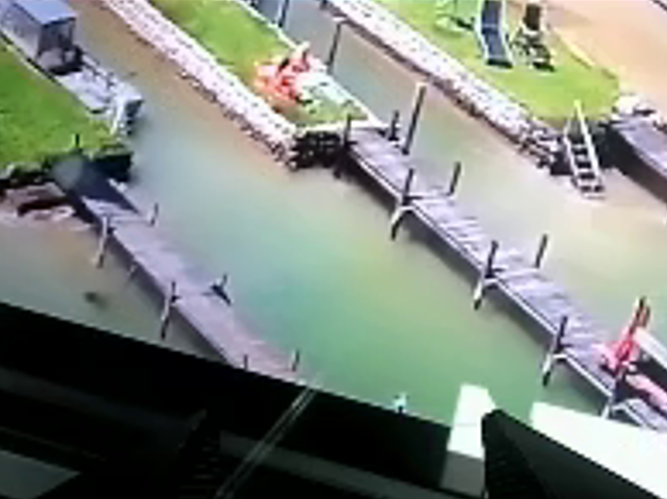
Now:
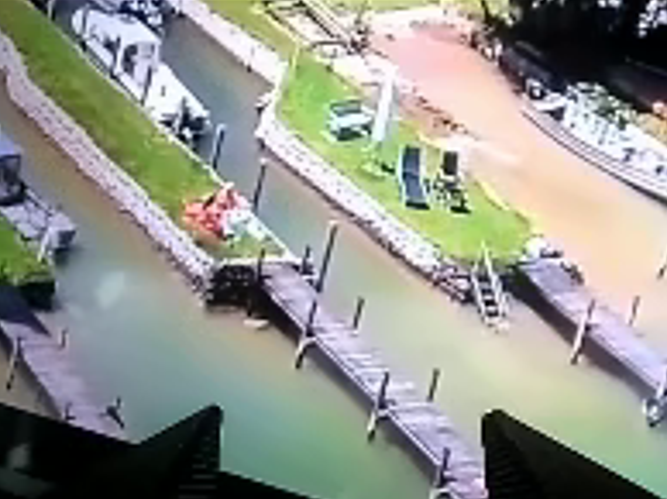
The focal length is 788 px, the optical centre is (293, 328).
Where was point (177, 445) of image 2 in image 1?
on the gripper
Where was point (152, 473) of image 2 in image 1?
on the gripper
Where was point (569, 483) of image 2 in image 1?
on the gripper
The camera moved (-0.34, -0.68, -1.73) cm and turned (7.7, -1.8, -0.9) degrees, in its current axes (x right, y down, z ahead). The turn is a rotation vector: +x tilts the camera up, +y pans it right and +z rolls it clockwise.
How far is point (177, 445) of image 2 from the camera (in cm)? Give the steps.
Match in image 1: it moves with the camera, so can't triangulate
Estimated depth ≈ 15.1 cm
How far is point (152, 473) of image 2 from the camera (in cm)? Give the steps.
Match in image 1: it moves with the camera, so can't triangulate
Estimated depth ≈ 13.9 cm
